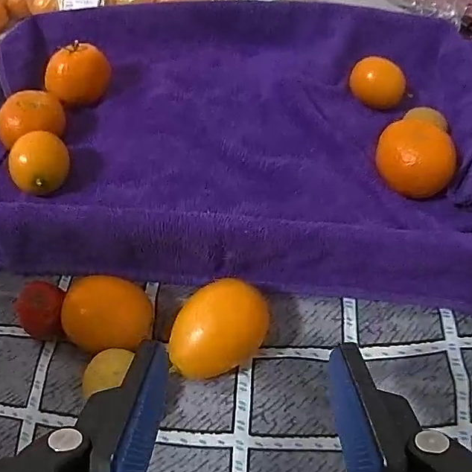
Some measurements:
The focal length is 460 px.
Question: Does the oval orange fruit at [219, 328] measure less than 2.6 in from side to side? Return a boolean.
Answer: True

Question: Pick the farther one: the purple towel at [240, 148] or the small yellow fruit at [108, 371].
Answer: The purple towel

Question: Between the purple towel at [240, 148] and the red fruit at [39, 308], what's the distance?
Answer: 5.1 in

